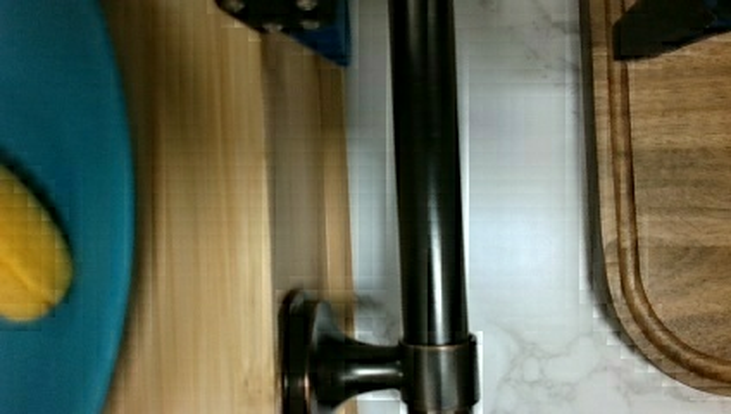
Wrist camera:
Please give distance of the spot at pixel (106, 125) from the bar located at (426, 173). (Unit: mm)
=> Approx. 90 mm
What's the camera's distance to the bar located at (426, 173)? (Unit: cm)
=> Approx. 16.5 cm
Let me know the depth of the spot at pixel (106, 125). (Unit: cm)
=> Approx. 11.2 cm
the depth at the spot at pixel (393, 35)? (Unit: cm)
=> Approx. 17.0 cm
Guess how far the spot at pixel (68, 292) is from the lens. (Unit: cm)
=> Approx. 12.1 cm
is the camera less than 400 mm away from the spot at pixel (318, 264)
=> Yes
